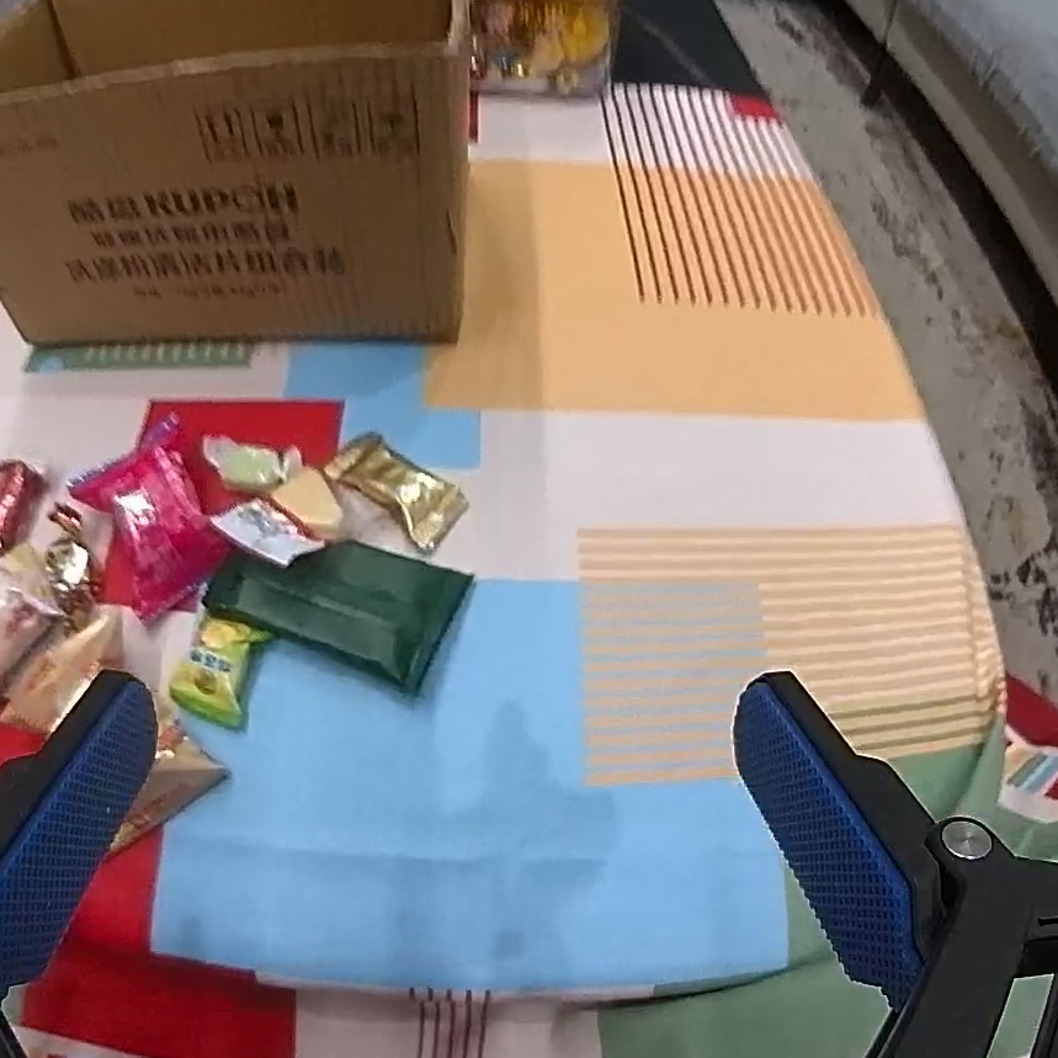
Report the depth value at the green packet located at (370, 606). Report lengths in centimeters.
It's about 27.4 centimeters away.
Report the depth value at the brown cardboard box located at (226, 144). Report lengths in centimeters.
It's about 25.5 centimeters away.
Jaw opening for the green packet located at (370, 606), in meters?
It measures about 0.044 meters.
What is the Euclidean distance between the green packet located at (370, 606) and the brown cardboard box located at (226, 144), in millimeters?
I'd say 179 millimeters.
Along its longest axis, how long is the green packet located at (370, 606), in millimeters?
Around 86 millimeters, longest side.
